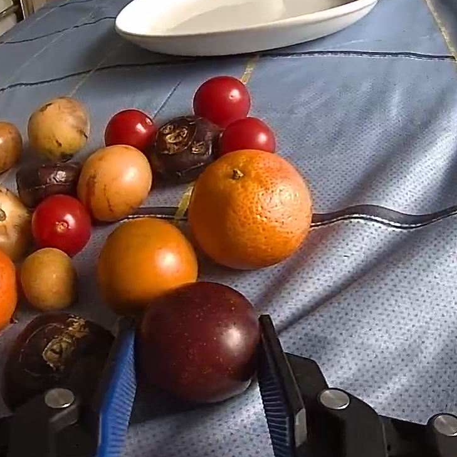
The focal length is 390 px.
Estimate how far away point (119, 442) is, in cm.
7.6
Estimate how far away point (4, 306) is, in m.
0.151
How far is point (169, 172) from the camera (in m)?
0.193
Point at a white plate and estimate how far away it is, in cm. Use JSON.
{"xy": [243, 6], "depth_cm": 34.9}
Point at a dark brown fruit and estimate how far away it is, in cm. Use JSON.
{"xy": [197, 343], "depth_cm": 10.7}
